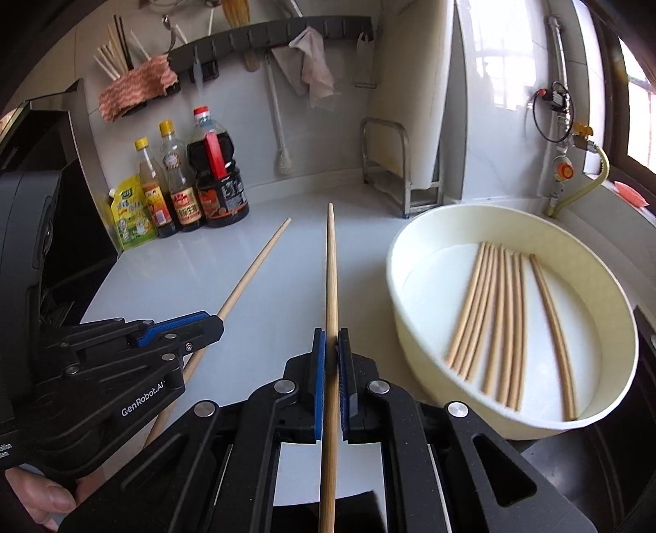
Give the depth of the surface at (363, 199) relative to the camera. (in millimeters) 506
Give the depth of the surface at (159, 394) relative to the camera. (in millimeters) 74
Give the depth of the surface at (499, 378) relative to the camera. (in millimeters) 162
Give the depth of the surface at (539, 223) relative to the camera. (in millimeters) 245
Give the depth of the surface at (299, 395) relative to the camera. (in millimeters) 78
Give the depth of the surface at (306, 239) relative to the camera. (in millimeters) 405
